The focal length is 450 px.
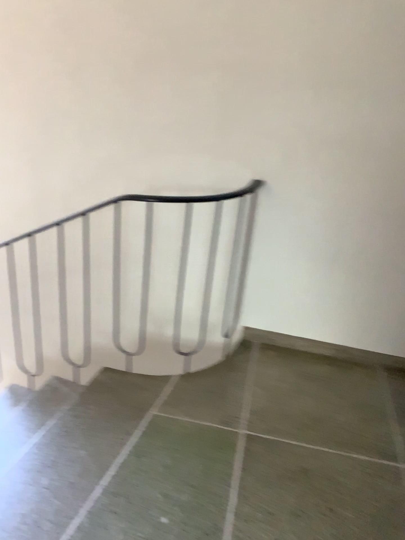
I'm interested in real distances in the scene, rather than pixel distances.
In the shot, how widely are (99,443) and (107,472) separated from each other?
0.15m

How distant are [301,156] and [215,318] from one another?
102cm

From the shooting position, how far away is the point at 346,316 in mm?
2414

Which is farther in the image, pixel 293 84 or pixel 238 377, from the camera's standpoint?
pixel 238 377

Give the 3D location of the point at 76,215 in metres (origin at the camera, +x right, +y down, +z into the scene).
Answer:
(-0.57, -0.22, 2.06)

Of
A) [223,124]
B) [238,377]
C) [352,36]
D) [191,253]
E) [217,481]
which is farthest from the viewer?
[191,253]

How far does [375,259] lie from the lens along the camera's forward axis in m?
2.23

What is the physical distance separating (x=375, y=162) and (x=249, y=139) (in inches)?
23.1

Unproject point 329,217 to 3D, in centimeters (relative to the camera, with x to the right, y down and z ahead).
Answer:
(62, -23, 222)

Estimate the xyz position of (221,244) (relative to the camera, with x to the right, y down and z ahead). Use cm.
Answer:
(10, -10, 238)

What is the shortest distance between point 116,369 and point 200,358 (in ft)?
1.56

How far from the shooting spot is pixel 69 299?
8.94 feet

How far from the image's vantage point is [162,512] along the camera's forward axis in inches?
62.2

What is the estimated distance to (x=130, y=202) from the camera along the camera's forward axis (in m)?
2.20

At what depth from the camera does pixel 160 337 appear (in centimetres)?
272

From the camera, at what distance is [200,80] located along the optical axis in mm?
2066

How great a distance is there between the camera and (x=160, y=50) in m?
2.05

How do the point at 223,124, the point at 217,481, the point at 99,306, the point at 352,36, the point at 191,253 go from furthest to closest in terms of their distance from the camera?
the point at 99,306
the point at 191,253
the point at 223,124
the point at 352,36
the point at 217,481

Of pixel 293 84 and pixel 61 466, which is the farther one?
pixel 293 84

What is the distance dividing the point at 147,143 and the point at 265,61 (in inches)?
26.6

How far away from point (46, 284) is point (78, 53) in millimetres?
1320

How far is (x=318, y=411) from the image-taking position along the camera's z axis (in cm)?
210

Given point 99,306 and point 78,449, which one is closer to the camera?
point 78,449
